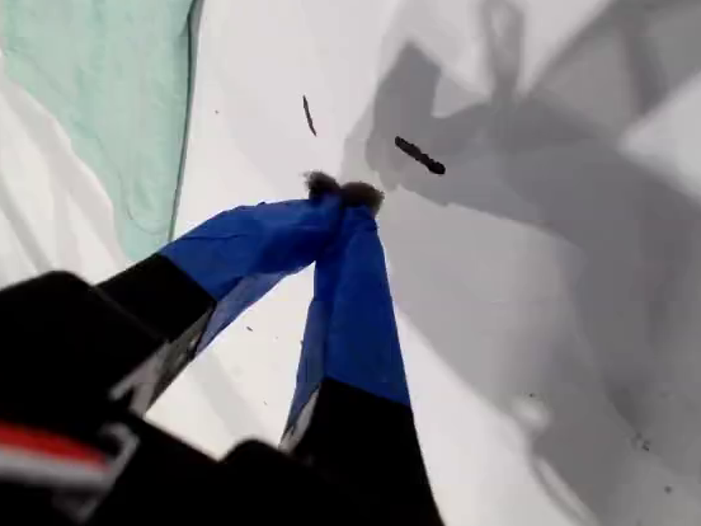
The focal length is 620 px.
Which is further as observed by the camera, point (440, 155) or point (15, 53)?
point (15, 53)

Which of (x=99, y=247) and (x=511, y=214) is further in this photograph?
(x=99, y=247)

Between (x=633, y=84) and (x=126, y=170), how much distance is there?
0.266m

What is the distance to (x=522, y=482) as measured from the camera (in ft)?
0.620

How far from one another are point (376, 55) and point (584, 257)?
7.9 cm

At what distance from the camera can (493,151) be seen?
6.18 inches

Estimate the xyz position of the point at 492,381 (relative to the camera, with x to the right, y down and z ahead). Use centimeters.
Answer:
(4.1, 3.5, 18.5)

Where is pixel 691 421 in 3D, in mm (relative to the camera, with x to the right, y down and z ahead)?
(76, 35, 143)

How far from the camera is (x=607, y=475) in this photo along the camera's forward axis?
0.541ft

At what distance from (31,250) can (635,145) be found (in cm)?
61.0

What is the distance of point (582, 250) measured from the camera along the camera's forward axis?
0.487 ft

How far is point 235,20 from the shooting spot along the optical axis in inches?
8.62

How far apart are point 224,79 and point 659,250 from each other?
6.54 inches

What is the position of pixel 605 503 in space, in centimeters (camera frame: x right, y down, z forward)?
(6.7, 6.3, 16.9)

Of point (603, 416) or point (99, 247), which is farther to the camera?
point (99, 247)

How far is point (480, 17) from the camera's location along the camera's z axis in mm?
147

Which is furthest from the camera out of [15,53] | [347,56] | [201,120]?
[15,53]

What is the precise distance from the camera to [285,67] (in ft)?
0.678

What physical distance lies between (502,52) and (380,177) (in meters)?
0.056

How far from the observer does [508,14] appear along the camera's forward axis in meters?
0.142

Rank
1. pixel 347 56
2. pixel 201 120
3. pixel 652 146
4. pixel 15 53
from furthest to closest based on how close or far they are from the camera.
pixel 15 53 → pixel 201 120 → pixel 347 56 → pixel 652 146

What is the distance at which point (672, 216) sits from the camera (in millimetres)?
131

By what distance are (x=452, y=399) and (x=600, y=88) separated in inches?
4.19
